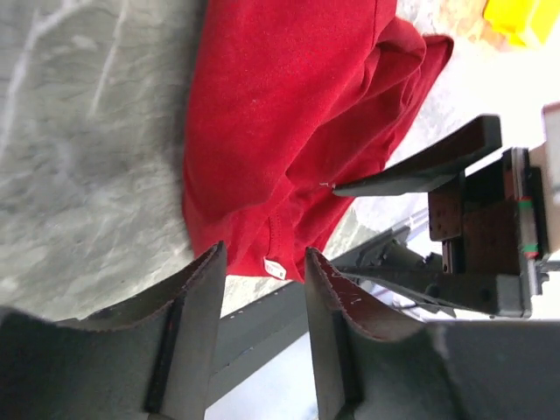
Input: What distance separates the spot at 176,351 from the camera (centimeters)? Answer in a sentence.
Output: The depth of the spot at 176,351 is 8.1 centimeters.
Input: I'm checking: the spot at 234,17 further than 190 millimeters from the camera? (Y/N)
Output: N.
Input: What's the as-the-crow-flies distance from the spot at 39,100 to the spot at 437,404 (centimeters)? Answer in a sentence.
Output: The spot at 437,404 lies at a distance from the spot at 39,100 of about 17.1 centimeters.
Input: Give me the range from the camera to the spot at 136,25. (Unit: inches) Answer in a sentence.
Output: The spot at 136,25 appears at a camera distance of 6.2 inches.
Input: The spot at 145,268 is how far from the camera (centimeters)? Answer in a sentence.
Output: In camera coordinates, the spot at 145,268 has a depth of 22.4 centimeters.
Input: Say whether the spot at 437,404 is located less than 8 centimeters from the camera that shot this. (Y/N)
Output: Y.
